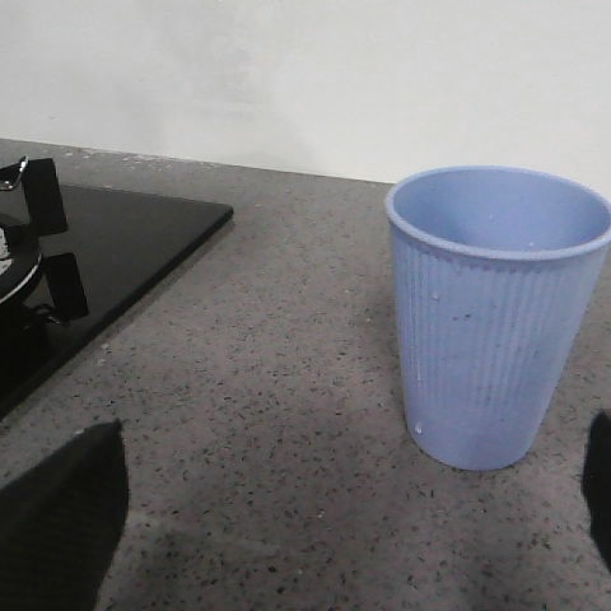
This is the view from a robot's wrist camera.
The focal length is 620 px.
Question: Width across the pale blue ribbed cup, please. (in metres) Return JSON.
Answer: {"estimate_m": 0.067}

Question: Quick one: depth of the pale blue ribbed cup in metres? Return JSON.
Answer: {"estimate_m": 0.197}

Question: How long is the pale blue ribbed cup at its longest point in metres? Return JSON.
Answer: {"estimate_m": 0.118}

